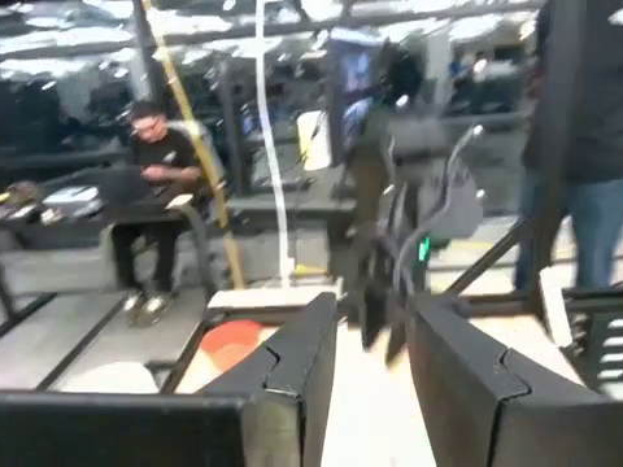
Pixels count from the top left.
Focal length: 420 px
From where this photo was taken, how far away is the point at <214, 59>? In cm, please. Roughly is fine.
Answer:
Close to 349 cm.
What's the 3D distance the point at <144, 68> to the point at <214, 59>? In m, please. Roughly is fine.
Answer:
It comes to 0.58 m.
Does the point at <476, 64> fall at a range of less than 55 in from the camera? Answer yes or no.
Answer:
no
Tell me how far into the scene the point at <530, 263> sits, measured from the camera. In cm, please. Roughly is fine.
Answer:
About 85 cm.
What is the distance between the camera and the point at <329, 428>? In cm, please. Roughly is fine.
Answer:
Estimated at 66 cm.
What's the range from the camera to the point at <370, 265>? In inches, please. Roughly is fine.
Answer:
About 19 in.
